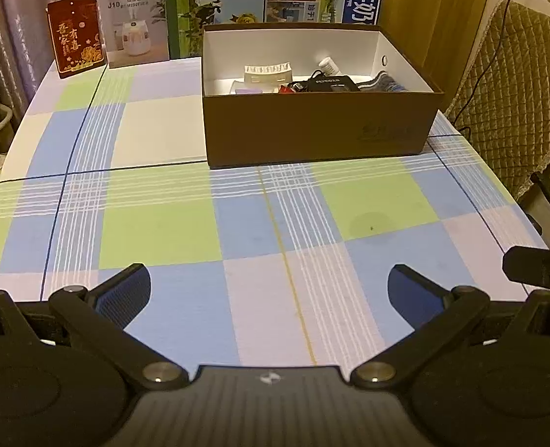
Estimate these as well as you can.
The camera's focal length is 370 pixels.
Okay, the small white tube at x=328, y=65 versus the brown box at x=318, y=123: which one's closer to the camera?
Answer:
The brown box.
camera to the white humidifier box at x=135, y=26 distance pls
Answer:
24.2 in.
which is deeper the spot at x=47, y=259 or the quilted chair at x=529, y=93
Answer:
The quilted chair at x=529, y=93.
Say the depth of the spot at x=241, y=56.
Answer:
24.5 in.
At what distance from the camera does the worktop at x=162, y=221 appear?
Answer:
17.5 in.
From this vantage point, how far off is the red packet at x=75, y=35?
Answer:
23.1 in.
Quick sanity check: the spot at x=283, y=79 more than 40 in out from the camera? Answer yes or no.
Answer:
No.
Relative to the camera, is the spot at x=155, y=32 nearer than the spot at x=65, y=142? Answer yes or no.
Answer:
No.
